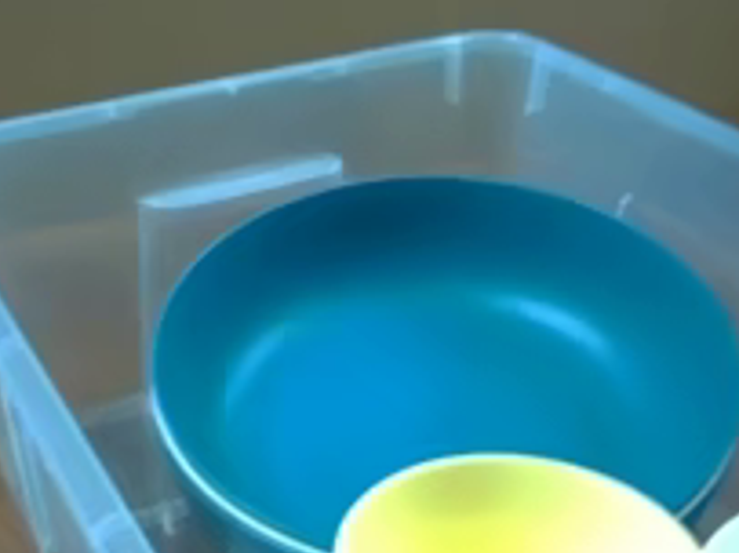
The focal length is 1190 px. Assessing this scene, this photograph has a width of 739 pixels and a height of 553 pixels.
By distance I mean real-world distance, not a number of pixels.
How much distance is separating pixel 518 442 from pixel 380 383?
57mm

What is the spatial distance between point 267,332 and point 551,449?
0.379ft

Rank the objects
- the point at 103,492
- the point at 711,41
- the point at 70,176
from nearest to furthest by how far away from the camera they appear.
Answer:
the point at 103,492, the point at 70,176, the point at 711,41

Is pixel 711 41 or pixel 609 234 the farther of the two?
pixel 711 41

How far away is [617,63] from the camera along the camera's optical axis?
77.3 centimetres

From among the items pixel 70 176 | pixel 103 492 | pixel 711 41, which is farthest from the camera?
pixel 711 41

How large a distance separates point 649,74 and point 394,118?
0.327 metres

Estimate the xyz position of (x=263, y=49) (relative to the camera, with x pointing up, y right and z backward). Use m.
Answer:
(0.125, -0.061, -0.669)

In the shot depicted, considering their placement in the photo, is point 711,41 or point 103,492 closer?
point 103,492

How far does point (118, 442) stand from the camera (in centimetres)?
48.1

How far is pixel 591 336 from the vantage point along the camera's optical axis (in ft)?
1.527

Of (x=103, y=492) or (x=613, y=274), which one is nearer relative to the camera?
(x=103, y=492)

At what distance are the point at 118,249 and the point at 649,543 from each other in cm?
27.2

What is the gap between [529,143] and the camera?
0.520m

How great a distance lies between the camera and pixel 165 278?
0.474m

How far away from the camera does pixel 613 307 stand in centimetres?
46.2

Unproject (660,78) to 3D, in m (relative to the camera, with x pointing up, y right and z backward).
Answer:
(0.123, 0.181, -0.791)

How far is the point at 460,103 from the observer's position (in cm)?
52.4

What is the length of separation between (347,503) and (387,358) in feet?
0.225

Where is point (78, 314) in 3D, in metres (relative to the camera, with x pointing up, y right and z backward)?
(-0.015, -0.118, -0.470)

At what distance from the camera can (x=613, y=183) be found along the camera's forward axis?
0.479m

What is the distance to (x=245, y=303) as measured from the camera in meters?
0.455

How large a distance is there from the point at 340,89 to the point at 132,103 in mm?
89
